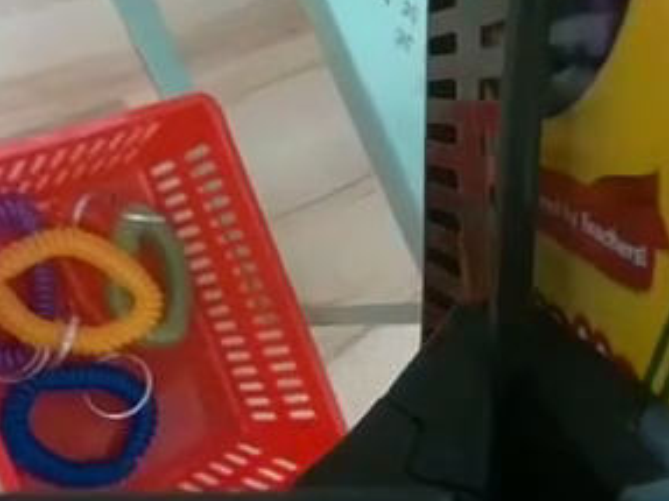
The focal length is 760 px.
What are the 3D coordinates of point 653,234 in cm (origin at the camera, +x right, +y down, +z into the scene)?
(3.2, -0.2, 7.2)

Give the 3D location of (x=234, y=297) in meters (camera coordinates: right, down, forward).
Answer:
(-0.040, 0.019, 0.321)

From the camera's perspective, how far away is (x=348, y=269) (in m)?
0.39

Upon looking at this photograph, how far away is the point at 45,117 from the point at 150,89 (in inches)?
1.84

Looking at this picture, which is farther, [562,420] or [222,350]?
[222,350]

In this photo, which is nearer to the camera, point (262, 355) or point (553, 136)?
point (553, 136)

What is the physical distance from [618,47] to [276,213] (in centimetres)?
29.9

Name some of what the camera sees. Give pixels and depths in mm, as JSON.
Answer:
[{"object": "basket", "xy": [243, 325], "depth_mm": 323}]

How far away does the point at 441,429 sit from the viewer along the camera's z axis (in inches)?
2.61

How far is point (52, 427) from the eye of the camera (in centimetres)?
29.6

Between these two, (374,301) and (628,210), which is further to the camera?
(374,301)

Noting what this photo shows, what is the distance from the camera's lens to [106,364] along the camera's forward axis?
30.4 cm

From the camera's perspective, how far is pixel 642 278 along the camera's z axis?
0.244 feet

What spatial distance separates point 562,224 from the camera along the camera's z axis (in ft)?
0.29

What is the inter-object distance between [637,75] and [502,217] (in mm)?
20

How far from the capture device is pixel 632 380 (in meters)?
0.07

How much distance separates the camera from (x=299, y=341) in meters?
0.30

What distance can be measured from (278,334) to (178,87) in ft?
0.40
